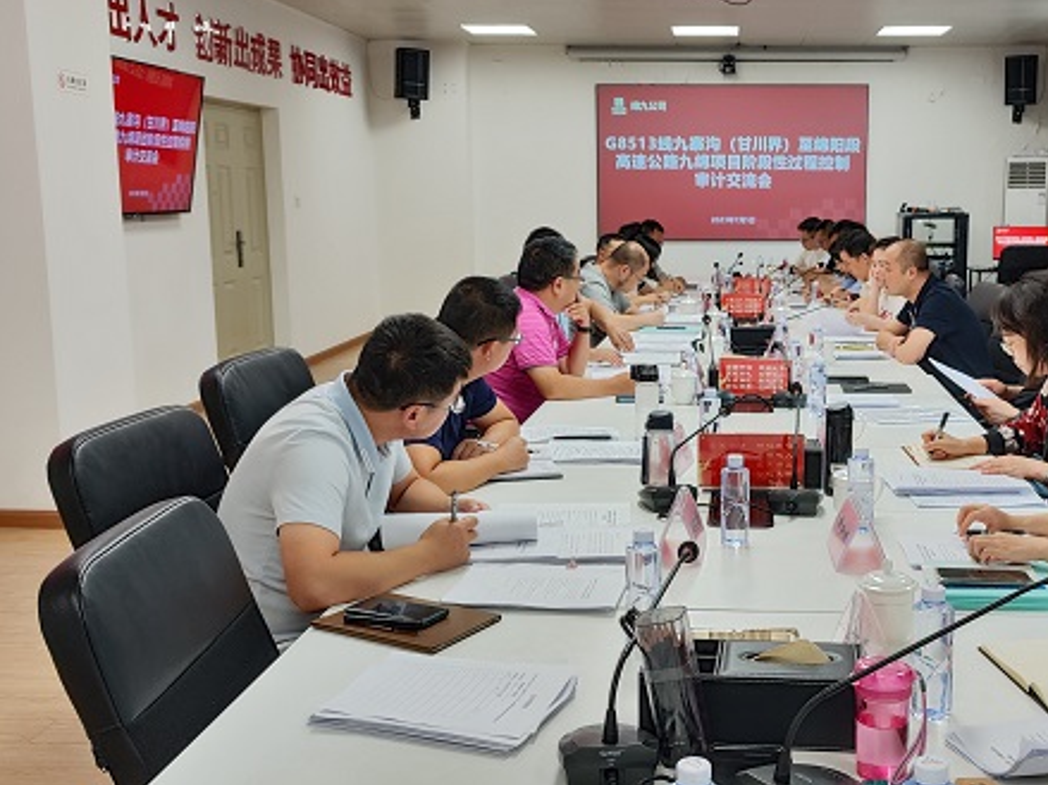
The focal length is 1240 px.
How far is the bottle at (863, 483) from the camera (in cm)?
251.5
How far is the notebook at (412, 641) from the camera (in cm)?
196.6
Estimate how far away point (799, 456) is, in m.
2.715
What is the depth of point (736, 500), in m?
2.470
